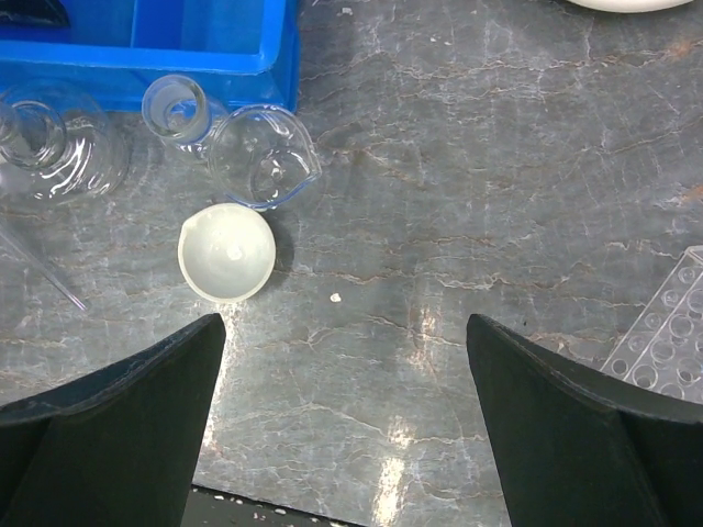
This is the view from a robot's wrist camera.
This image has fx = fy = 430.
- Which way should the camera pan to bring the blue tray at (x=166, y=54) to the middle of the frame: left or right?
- Left.
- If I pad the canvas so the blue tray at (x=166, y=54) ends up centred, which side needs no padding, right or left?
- Right.
